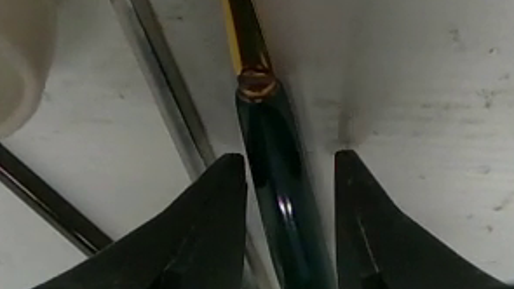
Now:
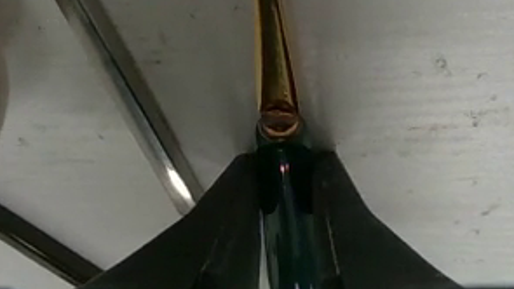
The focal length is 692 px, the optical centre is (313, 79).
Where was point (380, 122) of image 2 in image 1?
[392, 96]
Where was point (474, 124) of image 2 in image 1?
[487, 105]
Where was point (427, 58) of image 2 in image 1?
[439, 28]
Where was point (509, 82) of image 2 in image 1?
out of view
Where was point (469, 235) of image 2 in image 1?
[481, 231]
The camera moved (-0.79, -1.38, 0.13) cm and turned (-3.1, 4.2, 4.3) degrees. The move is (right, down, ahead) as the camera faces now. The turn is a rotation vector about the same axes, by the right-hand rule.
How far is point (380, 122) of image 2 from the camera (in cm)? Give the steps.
Same point in image 1: (392, 96)
Lens distortion: small
Corrected for the turn = (392, 96) rotated by (3.1, -4.2, -4.3) degrees = (341, 55)
Parallax in y = 55 - 122 = -67 px
Pixels from centre = 55 - 79 = -24 px
Depth = (focal length * move down - pixels from centre * move ahead) / parallax = (692 * (-1.38) - (-24) * 0.13) / (-67) = (-954.96 - (-3.12)) / (-67) = -951.84 / (-67) = 14.2 cm
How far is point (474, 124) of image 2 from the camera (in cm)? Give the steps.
Same point in image 1: (487, 105)
Lens distortion: small
Corrected for the turn = (487, 105) rotated by (3.1, -4.2, -4.3) degrees = (434, 56)
Parallax in y = 56 - 124 = -68 px
Pixels from centre = 56 - 79 = -23 px
Depth = (focal length * move down - pixels from centre * move ahead) / parallax = (692 * (-1.38) - (-23) * 0.13) / (-68) = (-954.96 - (-2.99)) / (-68) = -951.97 / (-68) = 14.0 cm
